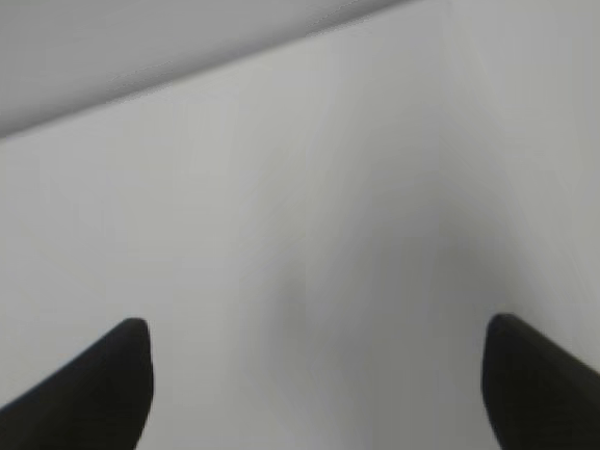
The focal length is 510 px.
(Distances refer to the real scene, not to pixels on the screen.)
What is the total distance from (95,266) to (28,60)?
15.7 cm

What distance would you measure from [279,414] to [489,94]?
209 millimetres

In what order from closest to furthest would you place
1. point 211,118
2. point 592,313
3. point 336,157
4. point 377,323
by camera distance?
point 592,313 → point 377,323 → point 336,157 → point 211,118

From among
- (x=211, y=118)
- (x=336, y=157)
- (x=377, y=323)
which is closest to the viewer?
(x=377, y=323)

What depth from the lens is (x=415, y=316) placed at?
0.261 m

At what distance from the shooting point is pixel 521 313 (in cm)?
24.2

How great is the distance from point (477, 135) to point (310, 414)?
0.568ft

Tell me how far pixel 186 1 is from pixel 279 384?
0.802 feet

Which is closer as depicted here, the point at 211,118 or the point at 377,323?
the point at 377,323

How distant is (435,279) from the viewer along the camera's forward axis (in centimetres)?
26.3

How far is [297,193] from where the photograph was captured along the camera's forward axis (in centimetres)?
31.5

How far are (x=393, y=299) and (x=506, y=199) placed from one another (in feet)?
0.255

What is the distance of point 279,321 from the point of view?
29.1 cm

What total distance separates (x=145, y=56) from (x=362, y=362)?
0.878 feet

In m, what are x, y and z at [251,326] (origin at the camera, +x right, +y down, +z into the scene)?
(-0.028, 0.058, 0.296)

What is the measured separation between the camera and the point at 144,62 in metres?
0.383

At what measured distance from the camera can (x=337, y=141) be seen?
0.317 m

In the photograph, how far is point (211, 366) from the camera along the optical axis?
0.977ft

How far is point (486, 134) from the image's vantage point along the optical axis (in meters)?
0.279

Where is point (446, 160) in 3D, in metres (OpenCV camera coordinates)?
(0.082, -0.036, 0.283)

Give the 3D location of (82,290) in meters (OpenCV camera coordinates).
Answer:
(-0.150, 0.045, 0.360)

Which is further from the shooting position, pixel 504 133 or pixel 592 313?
pixel 504 133

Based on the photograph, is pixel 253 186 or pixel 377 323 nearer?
pixel 377 323
